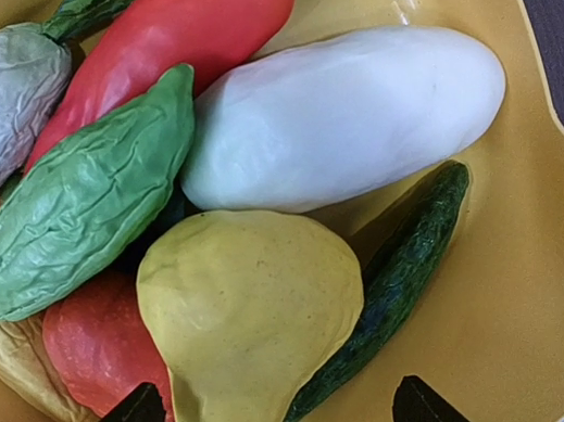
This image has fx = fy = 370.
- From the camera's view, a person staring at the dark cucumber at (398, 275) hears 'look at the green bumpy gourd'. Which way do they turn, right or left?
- Left
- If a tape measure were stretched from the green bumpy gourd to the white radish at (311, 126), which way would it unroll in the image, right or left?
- Right
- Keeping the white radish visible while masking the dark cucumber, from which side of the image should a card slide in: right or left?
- Right
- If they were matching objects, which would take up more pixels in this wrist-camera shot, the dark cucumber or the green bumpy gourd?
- The green bumpy gourd
